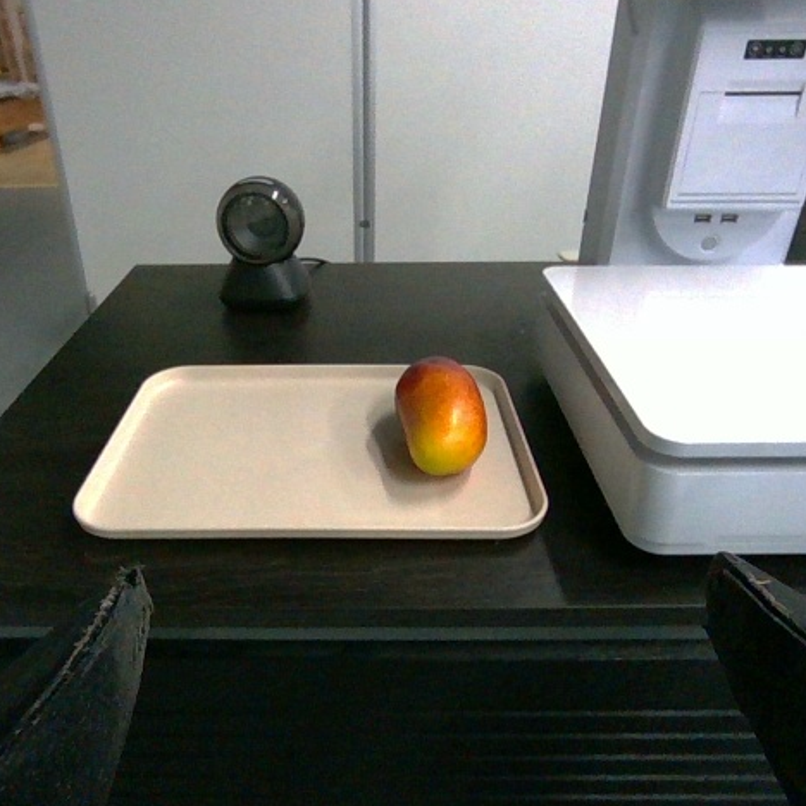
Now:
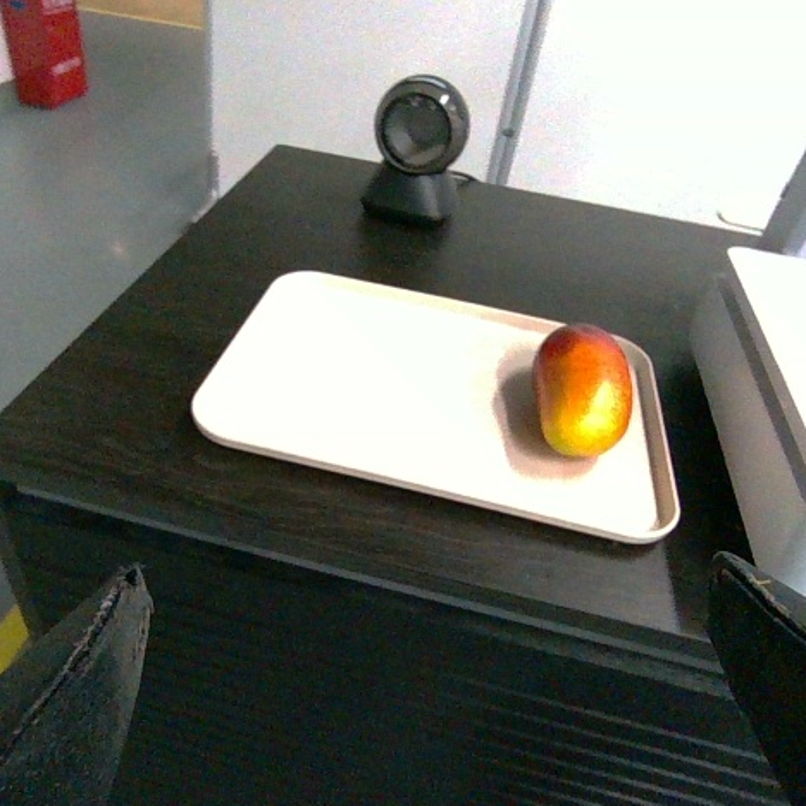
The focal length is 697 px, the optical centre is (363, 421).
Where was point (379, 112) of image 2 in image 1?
[219, 217]
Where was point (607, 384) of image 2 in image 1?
[458, 403]
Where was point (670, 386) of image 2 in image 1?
[526, 399]
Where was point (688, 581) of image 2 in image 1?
[568, 559]
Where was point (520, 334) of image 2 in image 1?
[384, 381]
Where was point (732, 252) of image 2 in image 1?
[547, 271]
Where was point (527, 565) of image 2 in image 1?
[420, 580]
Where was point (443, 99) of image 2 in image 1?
[274, 194]
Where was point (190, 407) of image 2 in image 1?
[72, 510]
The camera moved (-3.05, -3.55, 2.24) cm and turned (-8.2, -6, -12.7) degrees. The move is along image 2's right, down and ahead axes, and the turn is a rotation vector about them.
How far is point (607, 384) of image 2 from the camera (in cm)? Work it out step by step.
Same point in image 1: (458, 403)
Lens distortion: small
Corrected for the turn = (458, 403) rotated by (8.2, 6, 12.7) degrees = (548, 332)
Disparity in x = 548 - 607 = -59 px
Pixels from centre = 548 - 363 = 185 px
Depth = (focal length * move right - pixels from centre * move ahead) / disparity = (697 * (-3.05) - 185 * 2.24) / (-59) = (-2125.85 - 414.4) / (-59) = -2540.25 / (-59) = 43.1 cm
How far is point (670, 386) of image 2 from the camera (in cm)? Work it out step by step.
Same point in image 1: (526, 399)
Lens distortion: small
Corrected for the turn = (526, 399) rotated by (8.2, 6, 12.7) degrees = (619, 343)
Disparity in x = 619 - 670 = -51 px
Pixels from centre = 619 - 363 = 256 px
Depth = (focal length * move right - pixels from centre * move ahead) / disparity = (697 * (-3.05) - 256 * 2.24) / (-51) = (-2125.85 - 573.44) / (-51) = -2699.29 / (-51) = 52.9 cm
